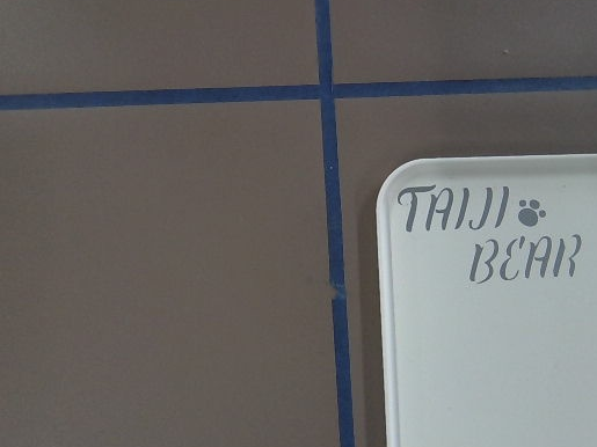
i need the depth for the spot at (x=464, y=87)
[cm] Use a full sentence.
In camera coordinates, the spot at (x=464, y=87) has a depth of 37.4 cm.
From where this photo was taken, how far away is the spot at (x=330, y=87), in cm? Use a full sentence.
From the lens, the spot at (x=330, y=87) is about 36.9 cm away.
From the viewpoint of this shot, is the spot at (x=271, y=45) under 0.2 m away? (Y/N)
N.
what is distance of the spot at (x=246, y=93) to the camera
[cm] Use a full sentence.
The range from the camera to the spot at (x=246, y=93) is 36.7 cm.
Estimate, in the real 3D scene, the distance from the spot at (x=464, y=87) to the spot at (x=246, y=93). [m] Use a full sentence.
Going straight from the spot at (x=464, y=87) to the spot at (x=246, y=93) covers 0.151 m.
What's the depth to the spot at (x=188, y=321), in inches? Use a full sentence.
The spot at (x=188, y=321) lies at roughly 14.1 in from the camera.
